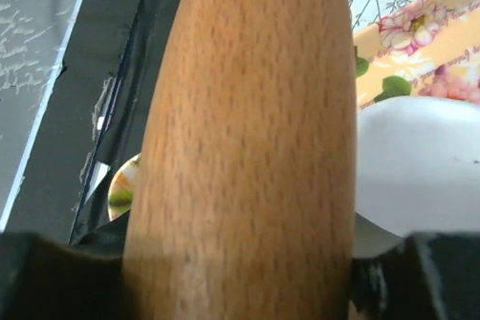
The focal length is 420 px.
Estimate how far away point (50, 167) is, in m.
0.285
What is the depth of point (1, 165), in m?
0.303
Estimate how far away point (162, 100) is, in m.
0.065
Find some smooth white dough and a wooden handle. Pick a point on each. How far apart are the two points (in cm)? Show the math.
Smooth white dough: at (453, 170), depth: about 16.8 cm
Wooden handle: at (239, 244), depth: about 5.2 cm
Offset in the image plane: about 8.6 cm
Depth offset = 16.8 - 5.2 = 11.6 cm
Total distance = sqrt(offset in the image plane^2 + depth offset^2) = sqrt(8.6^2 + 11.6^2) = 14.4 cm
